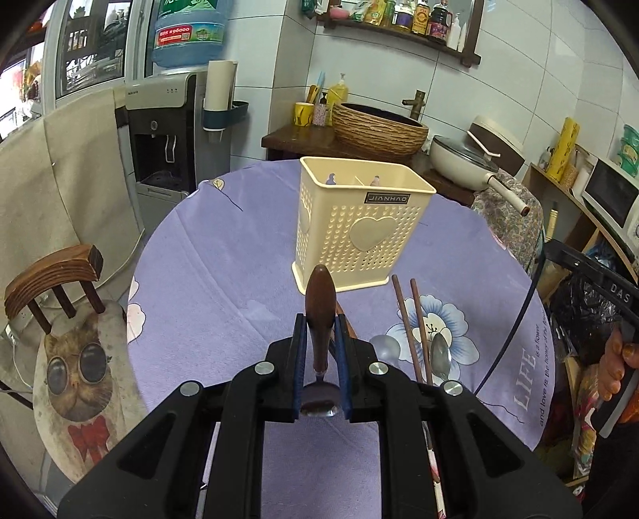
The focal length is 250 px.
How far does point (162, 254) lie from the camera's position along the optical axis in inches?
12.17

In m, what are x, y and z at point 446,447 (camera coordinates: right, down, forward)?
(0.036, 0.053, 0.046)

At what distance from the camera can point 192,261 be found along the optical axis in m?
0.31

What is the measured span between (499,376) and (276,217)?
16.93 inches

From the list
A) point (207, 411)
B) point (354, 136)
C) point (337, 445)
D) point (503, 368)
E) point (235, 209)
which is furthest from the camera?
point (354, 136)

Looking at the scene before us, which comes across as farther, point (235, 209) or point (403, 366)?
point (235, 209)

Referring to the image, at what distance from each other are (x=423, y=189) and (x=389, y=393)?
0.831ft

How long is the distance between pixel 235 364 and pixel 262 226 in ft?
0.77

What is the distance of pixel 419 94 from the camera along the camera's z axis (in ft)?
2.76

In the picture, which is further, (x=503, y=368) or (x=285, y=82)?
(x=285, y=82)

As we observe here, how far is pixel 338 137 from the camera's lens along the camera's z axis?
0.86 meters

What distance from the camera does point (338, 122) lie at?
2.597ft

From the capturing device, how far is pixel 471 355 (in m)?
0.27

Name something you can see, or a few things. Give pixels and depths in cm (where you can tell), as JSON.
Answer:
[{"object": "water dispenser", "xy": [176, 132]}, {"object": "pale plastic spoon", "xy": [383, 347], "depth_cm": 26.0}, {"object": "cream perforated utensil holder", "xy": [362, 224], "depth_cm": 24.6}, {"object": "metal spoon", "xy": [438, 355], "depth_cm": 24.9}, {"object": "purple tablecloth", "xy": [224, 288], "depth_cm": 29.1}, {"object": "cat cushion", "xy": [80, 379]}]

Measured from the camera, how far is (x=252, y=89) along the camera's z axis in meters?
0.73

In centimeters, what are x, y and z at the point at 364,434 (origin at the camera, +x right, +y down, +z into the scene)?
(4.3, 17.0, 18.9)

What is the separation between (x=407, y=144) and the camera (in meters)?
0.76

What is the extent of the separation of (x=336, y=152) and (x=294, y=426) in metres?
0.78
